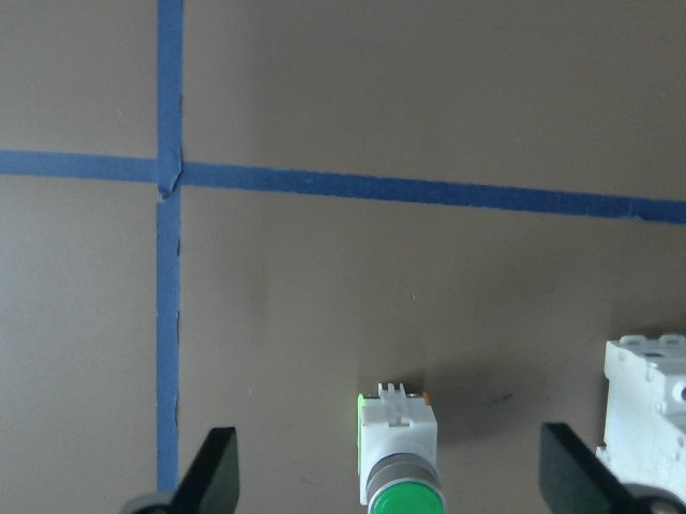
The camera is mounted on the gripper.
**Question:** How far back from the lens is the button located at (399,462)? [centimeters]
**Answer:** 17.6 centimeters.

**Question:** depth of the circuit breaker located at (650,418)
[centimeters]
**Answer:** Looks like 19.1 centimeters.

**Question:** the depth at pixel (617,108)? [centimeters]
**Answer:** Its depth is about 20.2 centimeters.

